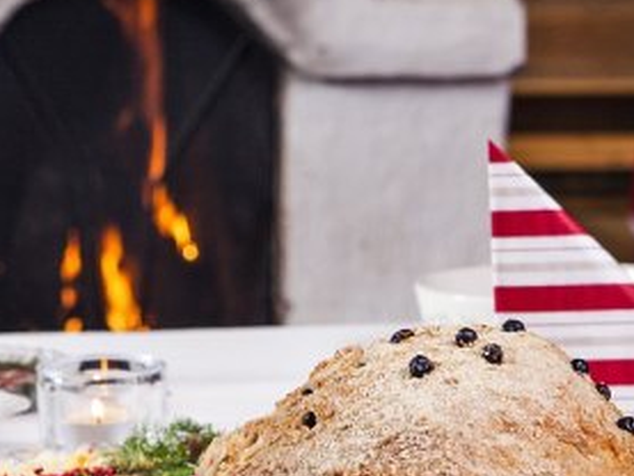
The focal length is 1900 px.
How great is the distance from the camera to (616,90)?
7395mm

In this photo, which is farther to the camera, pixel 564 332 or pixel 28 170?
pixel 28 170

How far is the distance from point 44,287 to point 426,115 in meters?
0.73

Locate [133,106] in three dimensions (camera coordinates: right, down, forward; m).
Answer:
(-0.32, -0.23, 3.33)

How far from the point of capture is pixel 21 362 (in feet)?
5.25

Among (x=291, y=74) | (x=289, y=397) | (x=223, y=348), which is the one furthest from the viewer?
(x=291, y=74)

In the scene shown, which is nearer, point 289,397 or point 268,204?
point 289,397

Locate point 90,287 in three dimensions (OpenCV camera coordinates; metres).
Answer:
(-0.40, 0.09, 3.35)

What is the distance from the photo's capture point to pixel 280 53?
10.7 ft

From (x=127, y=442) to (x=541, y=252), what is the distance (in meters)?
0.28

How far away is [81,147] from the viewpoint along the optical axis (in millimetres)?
3321

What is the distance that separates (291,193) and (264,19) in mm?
304

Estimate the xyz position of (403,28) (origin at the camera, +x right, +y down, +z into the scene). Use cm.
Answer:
(15, -35, 325)

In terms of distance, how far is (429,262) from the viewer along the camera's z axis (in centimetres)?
335

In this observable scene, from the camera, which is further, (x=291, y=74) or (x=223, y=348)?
(x=291, y=74)

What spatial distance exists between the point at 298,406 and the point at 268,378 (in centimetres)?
77

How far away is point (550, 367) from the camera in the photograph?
901 mm

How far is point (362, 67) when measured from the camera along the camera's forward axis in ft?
10.6

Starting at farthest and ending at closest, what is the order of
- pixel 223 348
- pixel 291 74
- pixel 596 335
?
pixel 291 74 > pixel 223 348 > pixel 596 335

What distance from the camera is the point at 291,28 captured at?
3223mm

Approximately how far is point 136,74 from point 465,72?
57cm

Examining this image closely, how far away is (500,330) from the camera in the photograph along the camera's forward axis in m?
0.95

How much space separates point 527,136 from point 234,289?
13.7 feet
